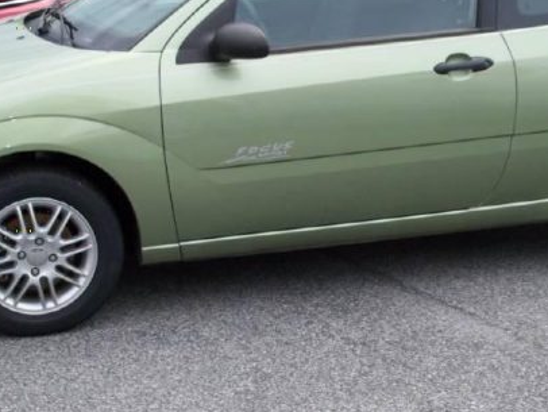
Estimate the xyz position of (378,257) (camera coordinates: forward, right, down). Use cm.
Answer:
(608, 49, 24)

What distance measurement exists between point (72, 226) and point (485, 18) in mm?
1933

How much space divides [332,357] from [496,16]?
1.65m

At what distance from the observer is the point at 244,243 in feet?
17.3

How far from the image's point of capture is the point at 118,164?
4.99 metres

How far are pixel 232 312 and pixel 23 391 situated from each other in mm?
1071

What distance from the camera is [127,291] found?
18.5 feet

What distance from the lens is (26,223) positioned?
4983 mm

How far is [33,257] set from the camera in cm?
499

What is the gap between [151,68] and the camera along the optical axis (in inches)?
199

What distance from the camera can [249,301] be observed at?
5.49 m

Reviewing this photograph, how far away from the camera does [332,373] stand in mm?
4732

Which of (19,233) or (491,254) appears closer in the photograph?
(19,233)

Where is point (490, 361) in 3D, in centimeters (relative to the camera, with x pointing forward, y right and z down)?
(483, 80, 58)

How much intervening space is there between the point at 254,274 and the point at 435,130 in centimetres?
110

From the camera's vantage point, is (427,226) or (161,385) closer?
(161,385)

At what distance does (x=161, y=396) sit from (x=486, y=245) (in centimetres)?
227

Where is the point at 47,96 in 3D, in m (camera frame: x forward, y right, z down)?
(4.94, -0.86, -0.42)

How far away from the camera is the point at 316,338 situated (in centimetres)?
508

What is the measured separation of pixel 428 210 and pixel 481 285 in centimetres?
47

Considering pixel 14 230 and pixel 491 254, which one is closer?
pixel 14 230
